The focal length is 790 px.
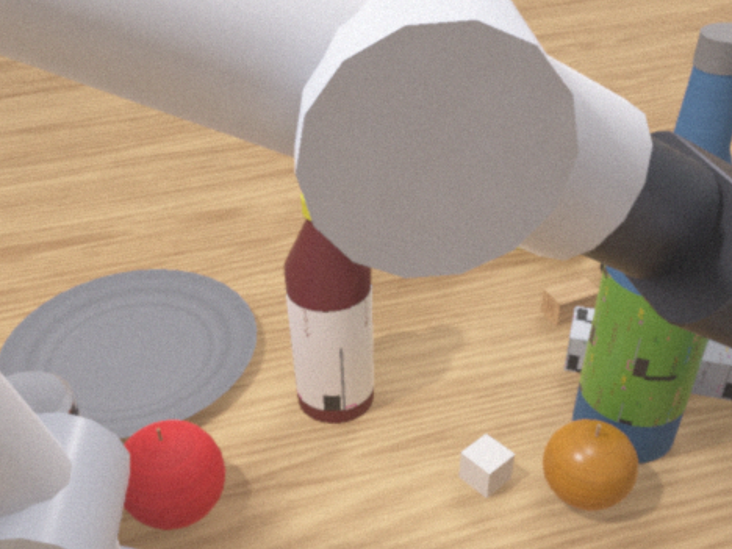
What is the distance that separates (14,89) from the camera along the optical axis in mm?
1202

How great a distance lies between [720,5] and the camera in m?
1.381

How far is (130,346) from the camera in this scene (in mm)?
703

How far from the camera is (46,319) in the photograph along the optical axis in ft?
2.366

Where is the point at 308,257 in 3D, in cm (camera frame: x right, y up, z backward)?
(-4.0, 1.1, -54.8)

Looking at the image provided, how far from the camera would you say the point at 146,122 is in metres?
1.093

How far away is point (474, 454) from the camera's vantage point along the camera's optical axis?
1.846 feet

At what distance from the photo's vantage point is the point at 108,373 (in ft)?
2.212

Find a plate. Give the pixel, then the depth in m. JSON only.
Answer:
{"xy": [138, 344], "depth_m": 0.704}

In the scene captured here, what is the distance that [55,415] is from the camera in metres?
0.412

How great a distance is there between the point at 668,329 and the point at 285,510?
287mm

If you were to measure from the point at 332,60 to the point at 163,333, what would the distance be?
0.550 metres

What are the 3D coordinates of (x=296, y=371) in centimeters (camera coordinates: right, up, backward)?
(-5.5, -7.7, -61.7)
